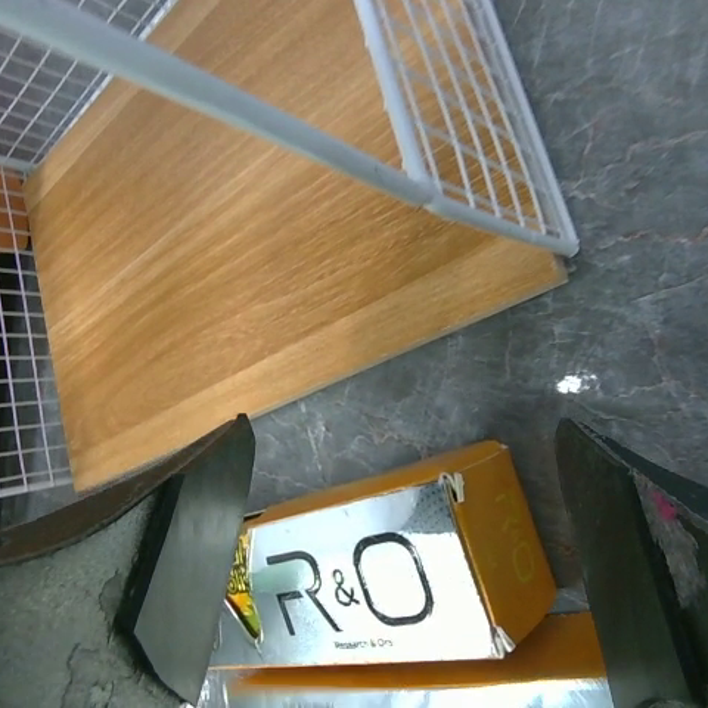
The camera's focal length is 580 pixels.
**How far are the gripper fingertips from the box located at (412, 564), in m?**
0.035

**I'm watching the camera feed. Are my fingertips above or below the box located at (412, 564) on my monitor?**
above

